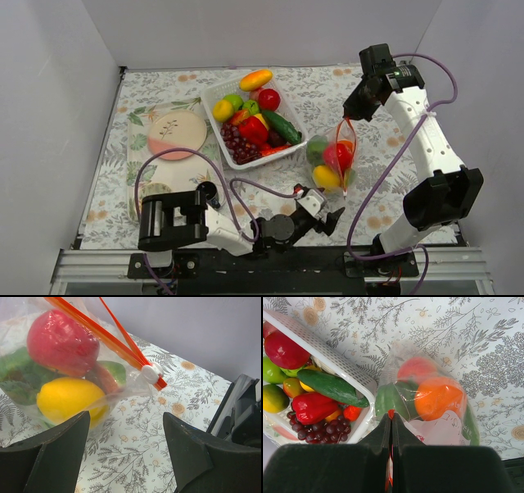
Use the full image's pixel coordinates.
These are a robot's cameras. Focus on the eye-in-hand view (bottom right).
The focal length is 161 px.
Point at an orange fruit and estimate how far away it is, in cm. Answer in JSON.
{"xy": [440, 397], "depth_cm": 19.2}
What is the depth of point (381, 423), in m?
0.11
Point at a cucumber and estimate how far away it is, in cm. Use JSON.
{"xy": [330, 386], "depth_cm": 30.1}
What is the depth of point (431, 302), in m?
0.28
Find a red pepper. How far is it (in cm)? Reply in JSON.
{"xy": [312, 407], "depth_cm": 34.5}
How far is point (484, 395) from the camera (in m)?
0.32
